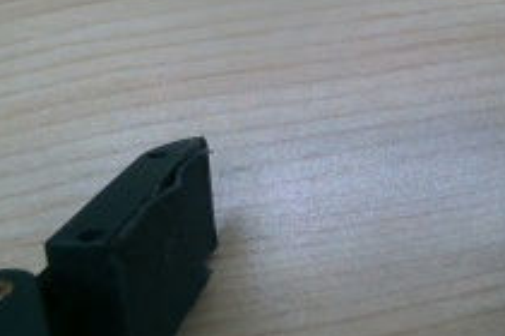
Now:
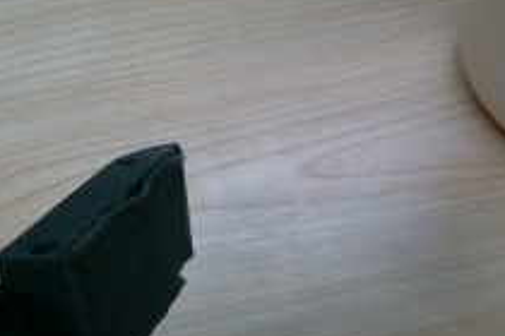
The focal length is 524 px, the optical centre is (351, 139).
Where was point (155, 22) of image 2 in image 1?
[253, 117]
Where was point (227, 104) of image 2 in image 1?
[369, 270]
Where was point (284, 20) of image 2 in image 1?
[443, 122]
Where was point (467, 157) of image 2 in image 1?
out of view
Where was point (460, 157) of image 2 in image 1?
out of view
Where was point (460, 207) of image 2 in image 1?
out of view
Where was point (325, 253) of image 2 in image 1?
out of view
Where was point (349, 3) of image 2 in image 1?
out of view
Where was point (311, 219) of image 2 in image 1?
out of view
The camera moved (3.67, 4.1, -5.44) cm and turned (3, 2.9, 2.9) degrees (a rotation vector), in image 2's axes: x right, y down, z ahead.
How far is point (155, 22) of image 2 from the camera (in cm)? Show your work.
Match in image 1: (253, 117)
Lens distortion: small
Corrected for the turn = (253, 117) rotated by (-3, -2.9, -2.9) degrees = (225, 150)
Parallax in y = 150 - 22 = 128 px
Pixels from centre = 150 - 139 = 11 px
Depth = (focal length * move down - pixels from centre * move ahead) / parallax = (524 * 4.1 - 11 * (-5.44)) / 128 = (2148.4 - (-59.84)) / 128 = 2208.24 / 128 = 17.3 cm
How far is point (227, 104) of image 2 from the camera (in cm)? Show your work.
Match in image 1: (369, 270)
Lens distortion: small
Corrected for the turn = (369, 270) rotated by (-3, -2.9, -2.9) degrees = (350, 299)
Parallax in y = 299 - 104 = 195 px
Pixels from centre = 299 - 139 = 160 px
Depth = (focal length * move down - pixels from centre * move ahead) / parallax = (524 * 4.1 - 160 * (-5.44)) / 195 = (2148.4 - (-870.4)) / 195 = 3018.8 / 195 = 15.5 cm
